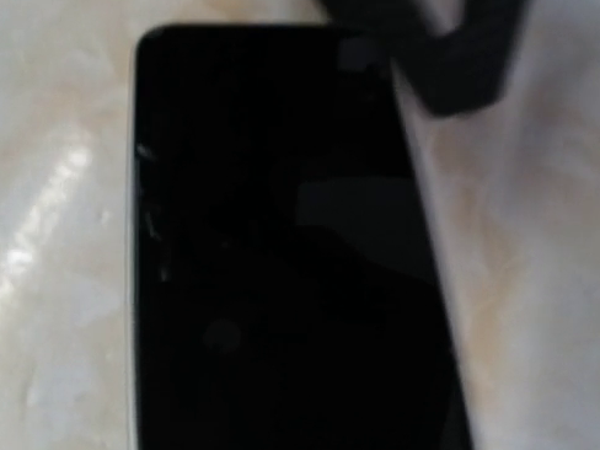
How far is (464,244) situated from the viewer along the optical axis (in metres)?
0.158

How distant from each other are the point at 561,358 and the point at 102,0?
0.161 metres

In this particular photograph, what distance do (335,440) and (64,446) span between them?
57 mm

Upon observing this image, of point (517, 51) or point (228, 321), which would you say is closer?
point (228, 321)

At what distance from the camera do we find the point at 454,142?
171 millimetres

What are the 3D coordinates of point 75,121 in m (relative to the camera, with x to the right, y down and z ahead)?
(-0.058, -0.027, 0.156)

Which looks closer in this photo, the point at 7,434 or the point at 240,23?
the point at 7,434

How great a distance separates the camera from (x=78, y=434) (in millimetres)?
125

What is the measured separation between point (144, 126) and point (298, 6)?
0.207ft

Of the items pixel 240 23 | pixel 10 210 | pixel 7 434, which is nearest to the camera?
pixel 7 434

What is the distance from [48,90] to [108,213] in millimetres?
42

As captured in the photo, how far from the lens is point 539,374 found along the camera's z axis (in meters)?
0.146

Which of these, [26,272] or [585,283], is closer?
[26,272]

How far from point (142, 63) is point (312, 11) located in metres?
0.055

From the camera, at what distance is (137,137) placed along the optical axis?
0.156m

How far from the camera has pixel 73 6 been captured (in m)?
0.172

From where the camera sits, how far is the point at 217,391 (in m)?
0.130

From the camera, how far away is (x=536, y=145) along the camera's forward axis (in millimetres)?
175

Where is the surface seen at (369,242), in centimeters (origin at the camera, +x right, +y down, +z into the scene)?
(1.7, 0.4, 15.0)

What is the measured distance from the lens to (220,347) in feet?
0.440

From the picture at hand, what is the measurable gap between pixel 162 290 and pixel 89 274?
0.018m

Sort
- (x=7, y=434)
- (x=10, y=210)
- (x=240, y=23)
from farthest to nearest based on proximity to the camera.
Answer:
(x=240, y=23), (x=10, y=210), (x=7, y=434)

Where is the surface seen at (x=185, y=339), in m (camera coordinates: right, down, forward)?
(-0.025, 0.025, 0.134)
